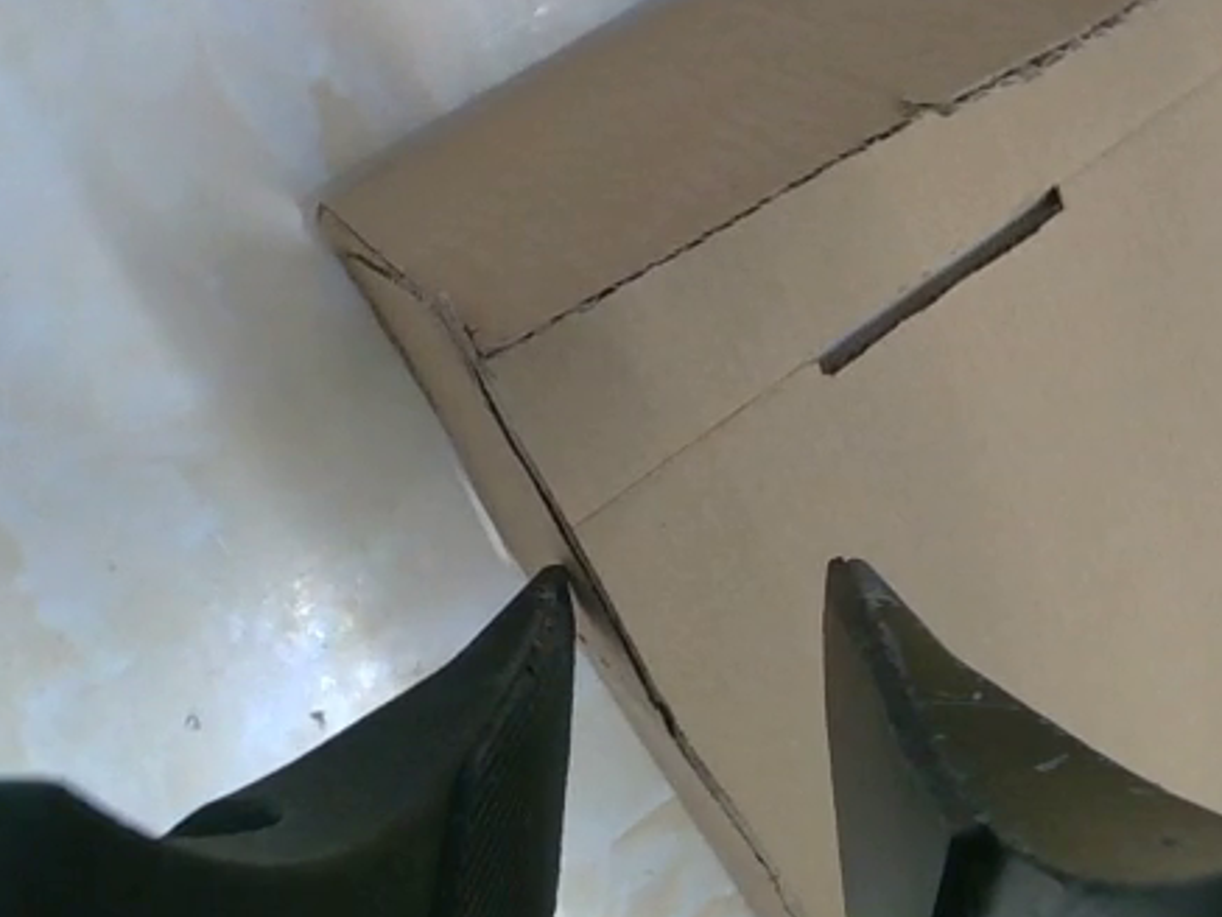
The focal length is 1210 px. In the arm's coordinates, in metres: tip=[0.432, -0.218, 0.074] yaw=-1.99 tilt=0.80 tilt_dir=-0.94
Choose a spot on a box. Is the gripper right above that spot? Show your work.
Box: pixel (1187, 244)
Going straight down, the gripper lands at: (561, 497)
Gap right in the image ~ 0.134 m
Gap up in the image ~ 0.038 m
Image right, in the arm's axes = (cos(yaw), sin(yaw)) = (cos(-1.99), sin(-1.99)) = (-0.407, -0.913)
Image up, in the arm's axes = (-sin(yaw), cos(yaw)) = (0.913, -0.407)
Move = gap right * image right + gap up * image up = 0.134 * (-0.407, -0.913) + 0.038 * (0.913, -0.407) = (-0.020, -0.138) m
New position = tip + move = (0.432, -0.218) + (-0.020, -0.138) = (0.412, -0.356) m
Distance to move = sqrt((-0.020)**2 + (-0.138)**2) = 0.139 m
Lined up (within 0.02 m)? 0.139 >= 0.02, so no
